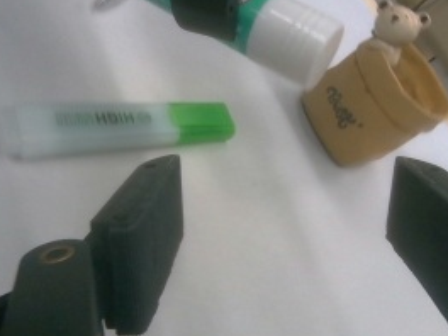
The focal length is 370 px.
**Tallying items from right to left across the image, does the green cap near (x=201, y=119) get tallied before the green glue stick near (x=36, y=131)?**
yes

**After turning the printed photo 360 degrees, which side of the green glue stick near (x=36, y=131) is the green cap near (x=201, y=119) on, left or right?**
right

